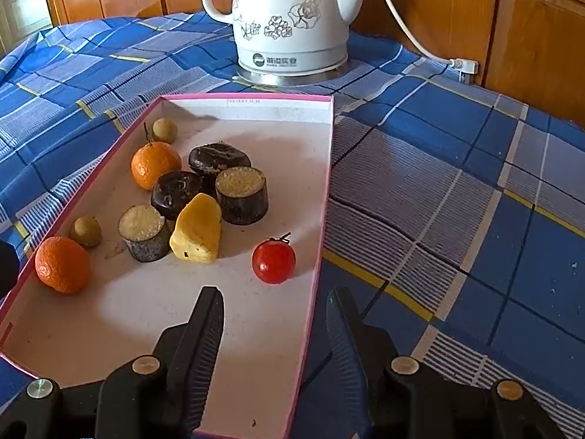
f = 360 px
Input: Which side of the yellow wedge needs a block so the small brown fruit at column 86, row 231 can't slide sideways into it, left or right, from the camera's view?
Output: Left
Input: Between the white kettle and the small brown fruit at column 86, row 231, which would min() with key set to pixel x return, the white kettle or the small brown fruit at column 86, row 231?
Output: The small brown fruit
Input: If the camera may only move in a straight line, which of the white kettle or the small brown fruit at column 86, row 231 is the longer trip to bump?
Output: The white kettle
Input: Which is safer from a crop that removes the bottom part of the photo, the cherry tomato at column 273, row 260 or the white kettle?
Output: The white kettle
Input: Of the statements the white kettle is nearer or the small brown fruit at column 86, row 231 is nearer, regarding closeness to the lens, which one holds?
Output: The small brown fruit is nearer
